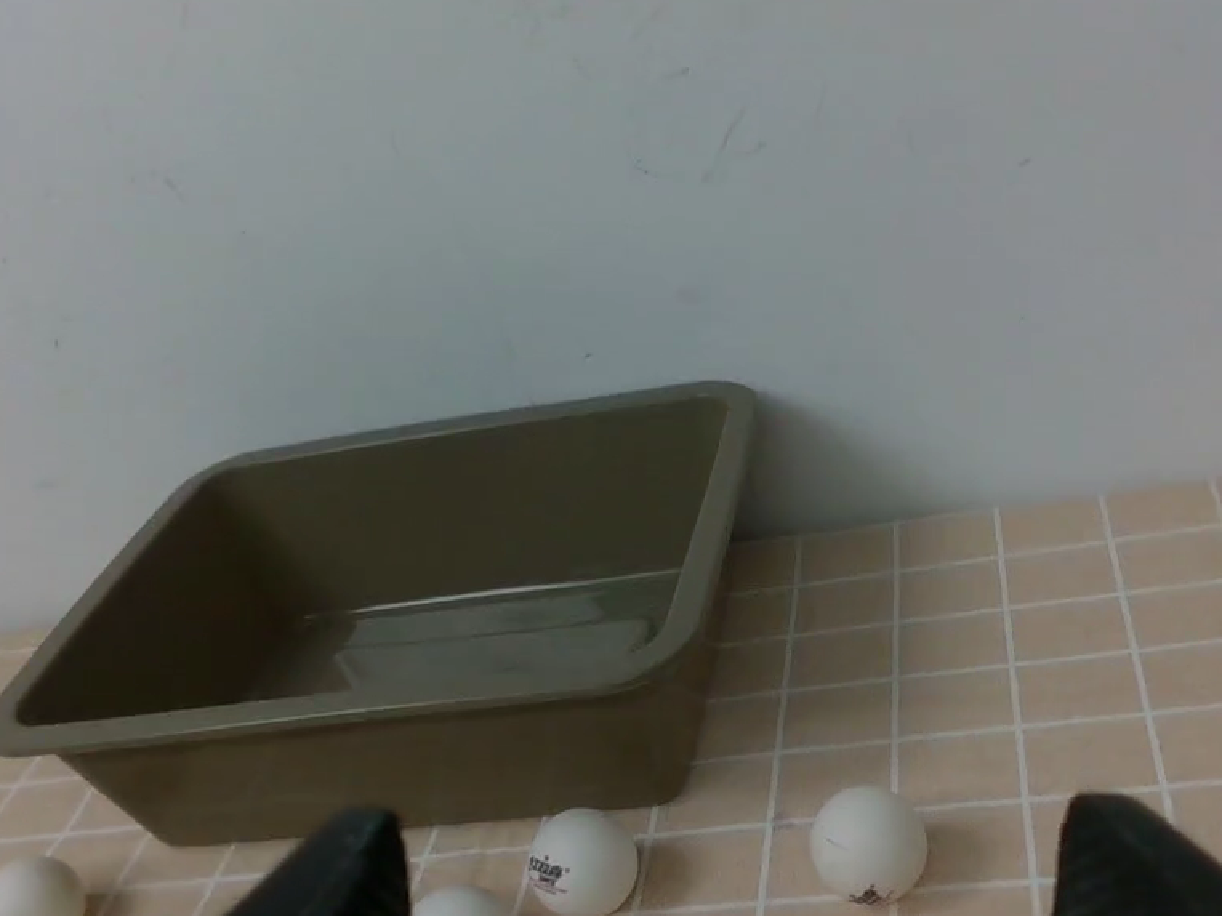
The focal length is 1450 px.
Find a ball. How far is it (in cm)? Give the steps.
Position in the image: (864, 828)
Edge pixels: (816, 819), (922, 872)
Size in pixels = √((922 - 816)² + (872 - 819)²) = 119 px
Real size ≈ 3.9 cm
Depth = focal length × real size / size in pixels = 1450 × 3.9 / 119 = 47.5 cm
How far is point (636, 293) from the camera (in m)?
0.672
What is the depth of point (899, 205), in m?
0.627
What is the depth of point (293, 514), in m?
0.749
